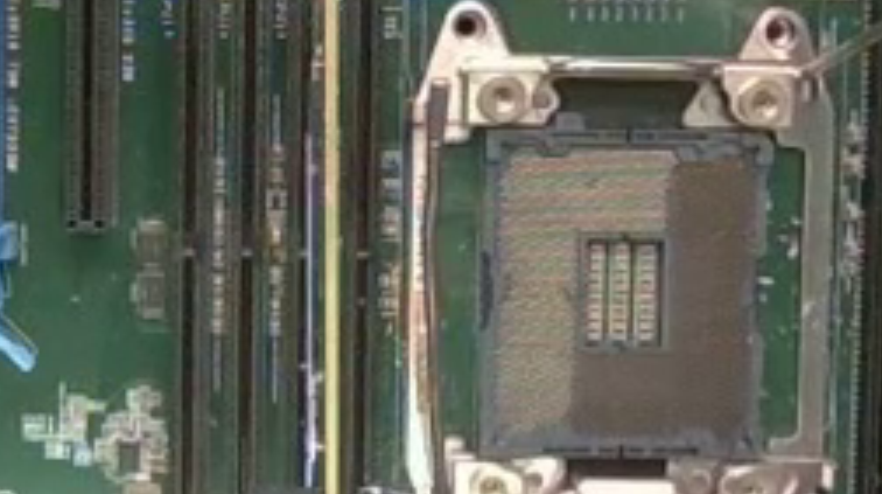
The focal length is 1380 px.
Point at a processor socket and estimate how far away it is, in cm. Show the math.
Pixel: (624, 271)
Endpoints: (406, 288), (826, 294)
Apparent size = √((826 - 406)² + (294 - 288)²) = 420 px
True size ≈ 7.6 cm
Depth = focal length · true size / apparent size = 1380 · 7.6 / 420 = 25.0 cm
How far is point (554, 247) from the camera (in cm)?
24.7
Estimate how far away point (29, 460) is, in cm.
24.9
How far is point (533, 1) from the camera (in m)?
0.247
